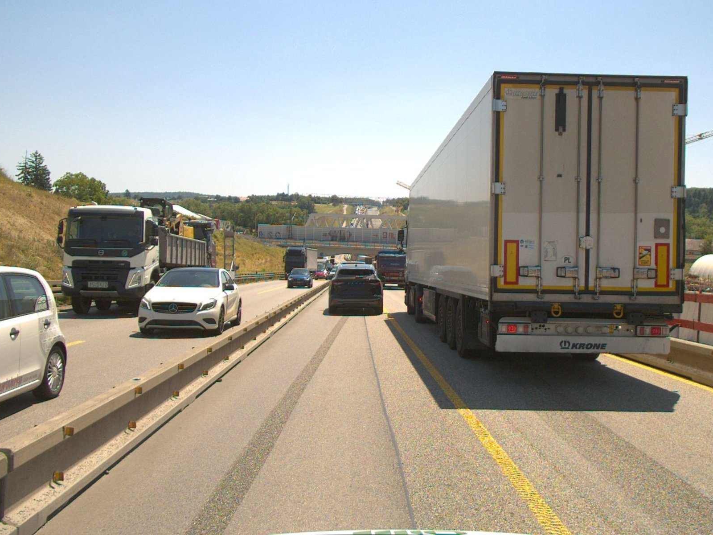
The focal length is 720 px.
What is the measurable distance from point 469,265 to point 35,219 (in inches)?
1469

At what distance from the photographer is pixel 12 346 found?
7004mm

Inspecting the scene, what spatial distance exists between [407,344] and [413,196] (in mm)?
8721

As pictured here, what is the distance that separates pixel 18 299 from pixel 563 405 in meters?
6.08

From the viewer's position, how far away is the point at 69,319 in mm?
8463

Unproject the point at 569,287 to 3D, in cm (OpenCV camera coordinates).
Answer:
(268, 24, 900)

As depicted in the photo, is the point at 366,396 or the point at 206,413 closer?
the point at 206,413

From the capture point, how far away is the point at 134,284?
21788 mm

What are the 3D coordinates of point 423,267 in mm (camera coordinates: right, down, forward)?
(1768, 1, 18999)

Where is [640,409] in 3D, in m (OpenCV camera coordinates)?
(3.15, 1.49, 7.91)

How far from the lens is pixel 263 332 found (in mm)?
14476

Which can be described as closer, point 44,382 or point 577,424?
point 577,424

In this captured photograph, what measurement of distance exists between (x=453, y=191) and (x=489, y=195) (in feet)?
11.5

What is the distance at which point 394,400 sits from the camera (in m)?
8.29

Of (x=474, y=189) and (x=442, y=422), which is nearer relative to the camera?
(x=442, y=422)

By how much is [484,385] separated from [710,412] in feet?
8.86

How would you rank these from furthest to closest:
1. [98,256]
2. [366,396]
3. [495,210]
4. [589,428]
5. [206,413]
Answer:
[98,256] → [495,210] → [366,396] → [206,413] → [589,428]

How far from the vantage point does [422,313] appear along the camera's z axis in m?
19.6

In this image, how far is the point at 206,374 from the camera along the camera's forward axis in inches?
355

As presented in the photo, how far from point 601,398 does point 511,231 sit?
2207 millimetres

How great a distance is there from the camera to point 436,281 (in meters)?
15.8

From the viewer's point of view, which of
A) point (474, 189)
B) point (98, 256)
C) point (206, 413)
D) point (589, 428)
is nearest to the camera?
point (589, 428)

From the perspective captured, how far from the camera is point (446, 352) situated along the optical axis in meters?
13.1
